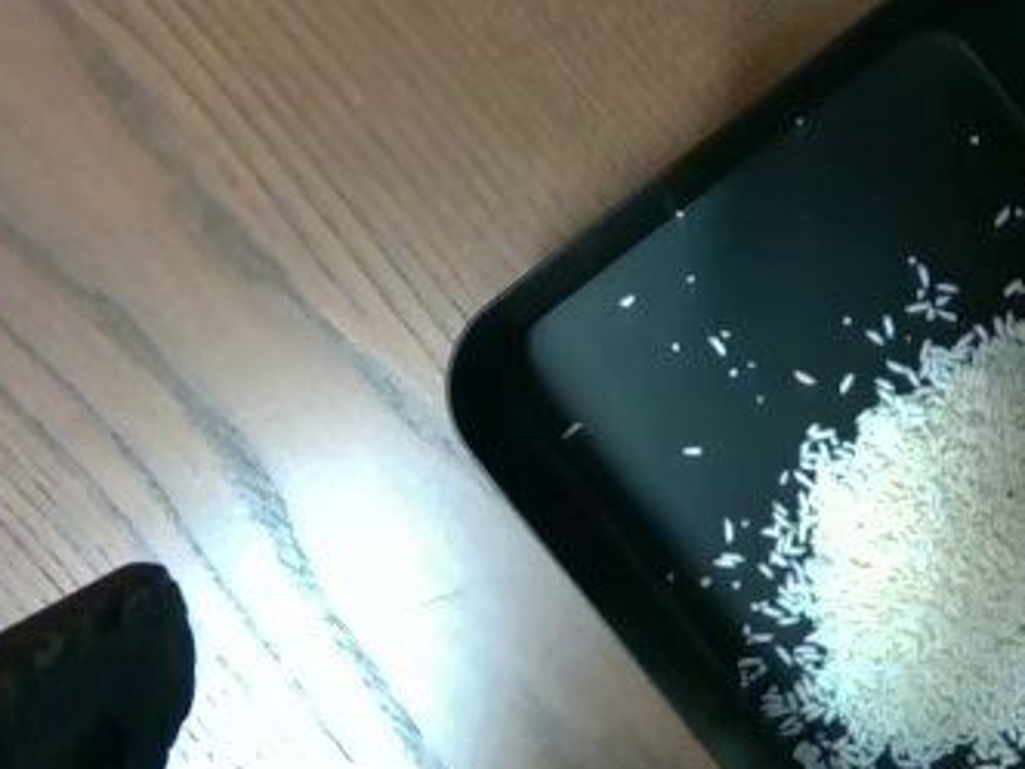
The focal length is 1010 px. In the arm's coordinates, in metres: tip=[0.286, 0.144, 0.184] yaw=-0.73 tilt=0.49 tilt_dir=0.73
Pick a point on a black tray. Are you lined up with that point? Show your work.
Black tray: pixel (964, 103)
Spot straight below the gripper: (614, 400)
Offset right in the picture ≈ 0.101 m
Offset up in the picture ≈ 0.086 m
Picture right, in the arm's axes = (cos(yaw), sin(yaw)) = (cos(-0.73), sin(-0.73)) = (0.745, -0.667)
Picture up, in the arm's axes = (-sin(yaw), cos(yaw)) = (0.667, 0.745)
Move = offset right · picture right + offset up · picture up = 0.101 · (0.745, -0.667) + 0.086 · (0.667, 0.745) = (0.133, -0.003) m
Target = tip + move = (0.286, 0.144) + (0.133, -0.003) = (0.419, 0.141) m
Distance to move = √(0.133² + (-0.003)²) = 0.133 m
Lined up (within 0.02 m)? 0.133 ≥ 0.02, so no
